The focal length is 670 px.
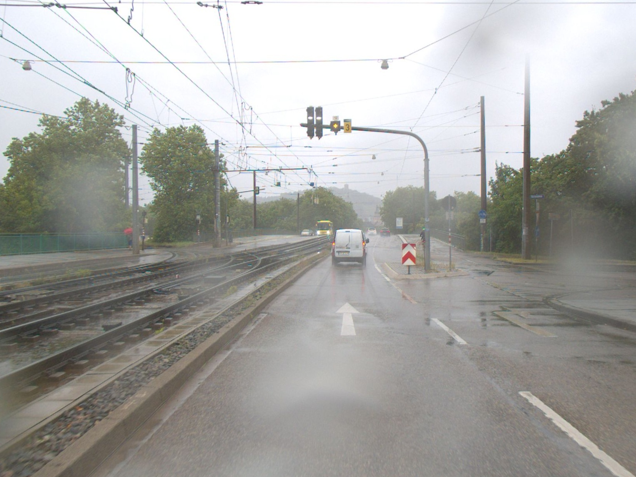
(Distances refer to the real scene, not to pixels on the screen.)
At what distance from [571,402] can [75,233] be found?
54.0m

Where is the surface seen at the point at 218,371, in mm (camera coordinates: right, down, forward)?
(-1118, 1430, 7671)

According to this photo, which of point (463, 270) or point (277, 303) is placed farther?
point (463, 270)

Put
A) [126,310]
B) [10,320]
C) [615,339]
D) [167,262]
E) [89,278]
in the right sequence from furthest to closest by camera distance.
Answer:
[167,262], [89,278], [126,310], [10,320], [615,339]

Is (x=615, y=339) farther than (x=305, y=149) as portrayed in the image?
No

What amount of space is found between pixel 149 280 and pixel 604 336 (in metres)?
15.7

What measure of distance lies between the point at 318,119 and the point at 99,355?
1900 cm

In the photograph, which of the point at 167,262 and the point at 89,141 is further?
the point at 89,141

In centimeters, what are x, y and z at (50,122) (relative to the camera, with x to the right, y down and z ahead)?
(-2675, -1105, 6886)

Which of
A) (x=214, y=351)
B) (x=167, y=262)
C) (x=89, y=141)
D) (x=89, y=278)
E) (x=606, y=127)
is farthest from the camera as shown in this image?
(x=89, y=141)

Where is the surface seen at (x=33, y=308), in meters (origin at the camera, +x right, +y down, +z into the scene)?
(-5.84, 1.36, 14.16)

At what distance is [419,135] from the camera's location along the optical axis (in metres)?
24.4

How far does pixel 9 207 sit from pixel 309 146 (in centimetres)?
3517

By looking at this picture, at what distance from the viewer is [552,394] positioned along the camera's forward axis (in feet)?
21.8

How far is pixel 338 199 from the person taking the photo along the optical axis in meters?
24.8

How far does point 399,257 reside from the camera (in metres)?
24.6

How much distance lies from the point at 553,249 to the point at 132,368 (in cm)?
4306

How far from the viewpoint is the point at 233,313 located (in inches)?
463

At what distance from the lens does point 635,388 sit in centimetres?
673

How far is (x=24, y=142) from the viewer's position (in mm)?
66932

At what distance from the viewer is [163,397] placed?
5.99 m

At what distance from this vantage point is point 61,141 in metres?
66.8

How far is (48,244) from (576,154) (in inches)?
1432
